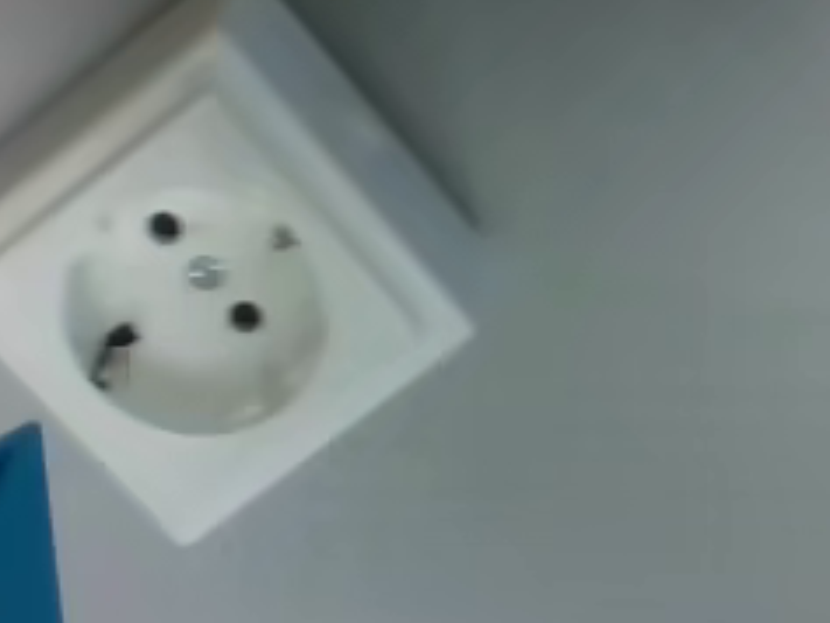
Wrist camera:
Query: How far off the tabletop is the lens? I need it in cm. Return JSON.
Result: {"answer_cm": 34.8}
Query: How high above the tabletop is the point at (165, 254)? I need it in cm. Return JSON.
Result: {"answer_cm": 3.4}
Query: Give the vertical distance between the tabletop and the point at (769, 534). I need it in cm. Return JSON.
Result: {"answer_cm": 0.0}
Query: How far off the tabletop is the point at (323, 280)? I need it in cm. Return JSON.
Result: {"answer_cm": 5.0}
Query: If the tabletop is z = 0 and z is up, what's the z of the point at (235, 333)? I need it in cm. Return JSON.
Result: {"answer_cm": 3.4}
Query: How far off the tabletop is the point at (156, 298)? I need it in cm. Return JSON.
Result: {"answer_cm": 3.4}
